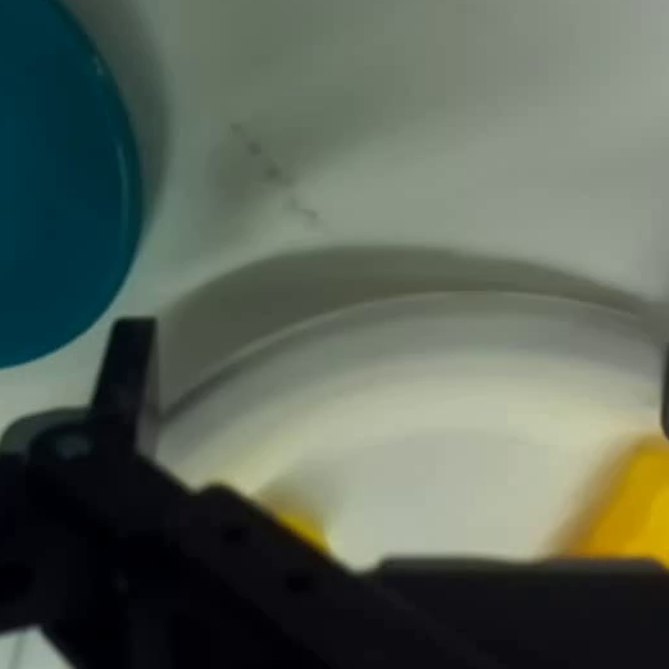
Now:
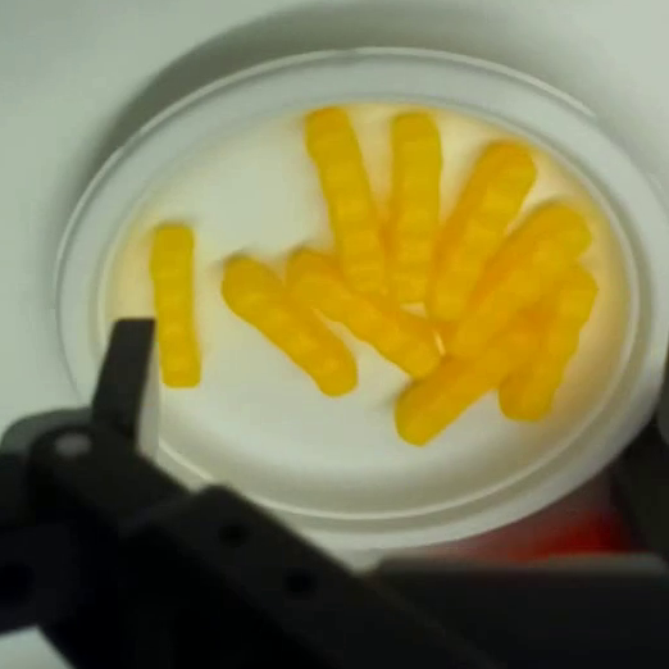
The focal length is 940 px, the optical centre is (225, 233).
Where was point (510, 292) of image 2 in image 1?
out of view
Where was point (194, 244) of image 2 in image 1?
hidden
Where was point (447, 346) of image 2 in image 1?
out of view
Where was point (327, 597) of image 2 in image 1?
on the gripper
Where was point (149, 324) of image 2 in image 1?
on the gripper
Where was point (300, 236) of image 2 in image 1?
hidden
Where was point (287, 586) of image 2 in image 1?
on the gripper
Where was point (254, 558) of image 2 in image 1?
on the gripper
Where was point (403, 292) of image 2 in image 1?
out of view
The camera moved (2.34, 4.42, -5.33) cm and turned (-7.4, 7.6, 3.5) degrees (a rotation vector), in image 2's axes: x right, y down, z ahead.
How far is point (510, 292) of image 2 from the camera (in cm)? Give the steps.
In image 1: out of view, so can't triangulate
Depth by eye ≈ 25.4 cm
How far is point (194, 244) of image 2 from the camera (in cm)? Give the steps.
In image 1: hidden, so can't triangulate
Depth by eye ≈ 26.8 cm
